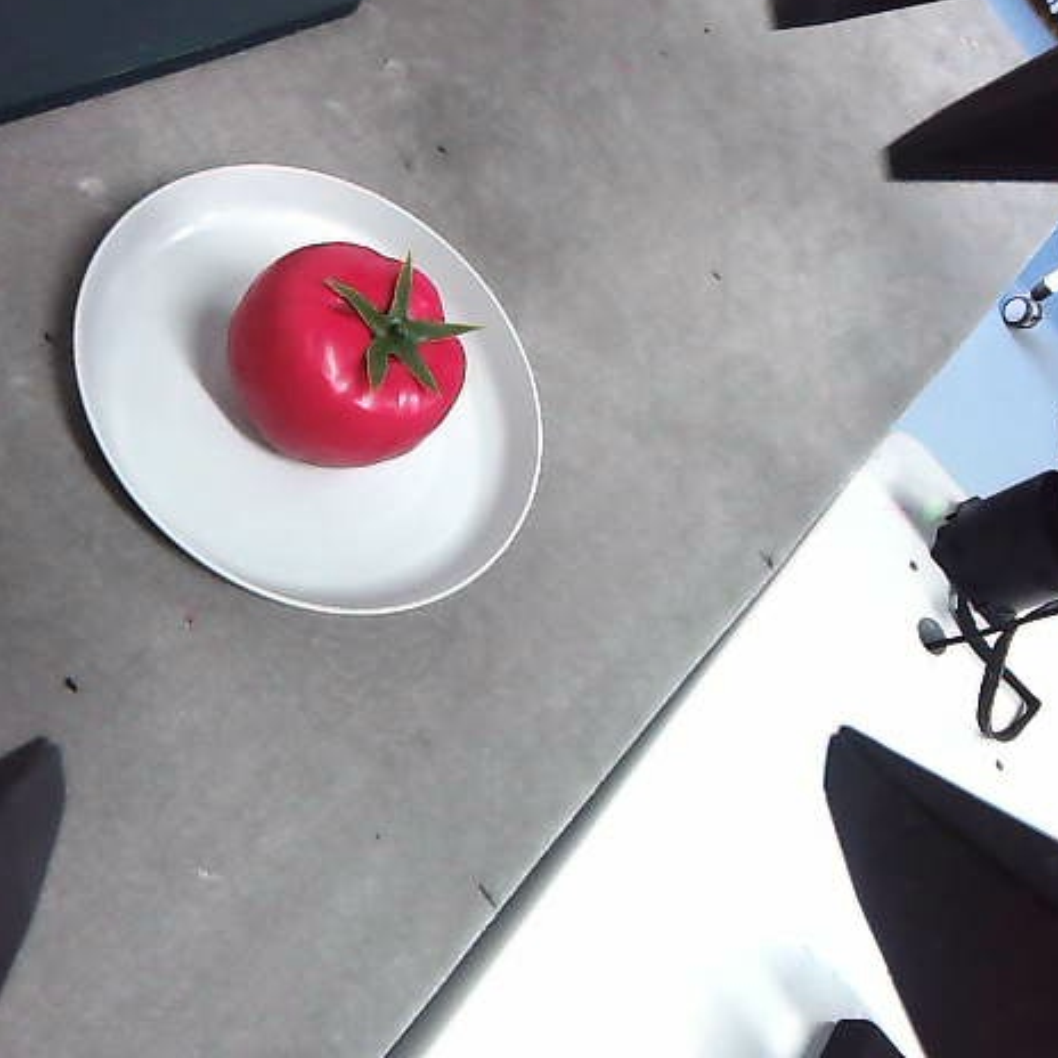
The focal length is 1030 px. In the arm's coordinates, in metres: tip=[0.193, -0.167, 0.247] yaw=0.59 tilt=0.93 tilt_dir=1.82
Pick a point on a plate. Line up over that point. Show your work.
Plate: pixel (156, 418)
Going straight down, the gripper lands at: (133, 953)
Gap right in the image ≈ -0.020 m (measured parallel to the ground, though from here the point appears right of the landing spot)
Gap up in the image ≈ 0.171 m
Image right, in the arm's axes = (cos(yaw), sin(yaw)) = (cos(0.59), sin(0.59)) = (0.831, 0.556)
Image up, in the arm's axes = (-sin(yaw), cos(yaw)) = (-0.556, 0.831)
Move = gap right · image right + gap up · image up = -0.020 · (0.831, 0.556) + 0.171 · (-0.556, 0.831) = (-0.112, 0.131) m
Goal = tip + move = (0.193, -0.167) + (-0.112, 0.131) = (0.081, -0.036) m
Length of the move = √((-0.112)² + 0.131²) = 0.172 m
Lined up already (within 0.02 m)? 0.172 ≥ 0.02, so no
